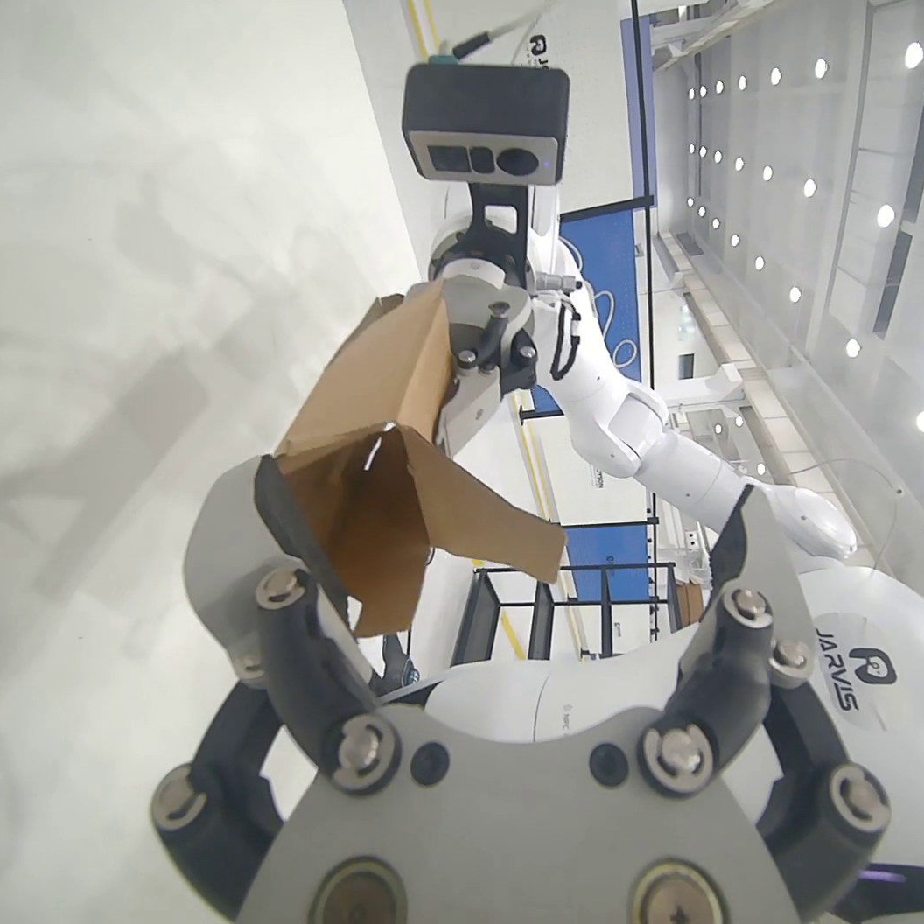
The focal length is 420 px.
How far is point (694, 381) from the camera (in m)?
6.034
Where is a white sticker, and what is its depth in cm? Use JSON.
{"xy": [867, 691], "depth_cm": 31.0}
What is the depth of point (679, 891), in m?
0.046
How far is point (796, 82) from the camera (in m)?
4.382
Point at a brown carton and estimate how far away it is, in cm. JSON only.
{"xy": [369, 479], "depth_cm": 18.3}
